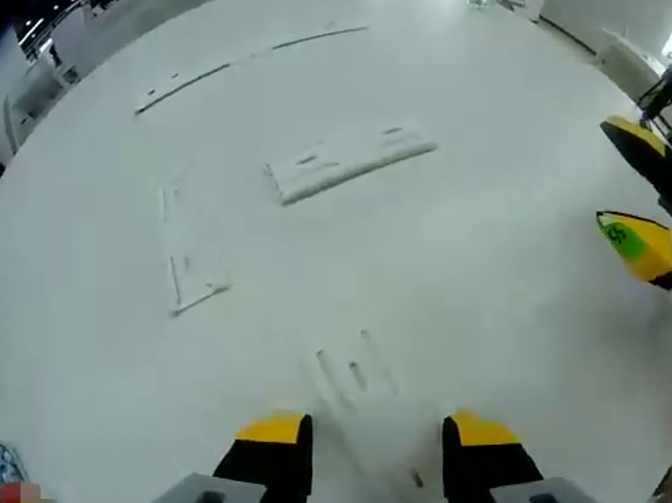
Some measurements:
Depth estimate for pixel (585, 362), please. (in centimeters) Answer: ~10.9 cm
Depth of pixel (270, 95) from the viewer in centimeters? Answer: ~21.6 cm
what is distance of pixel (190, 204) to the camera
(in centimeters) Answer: ~17.3 cm
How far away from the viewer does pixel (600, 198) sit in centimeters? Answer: ~15.6 cm
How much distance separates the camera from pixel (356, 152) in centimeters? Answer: ~17.8 cm
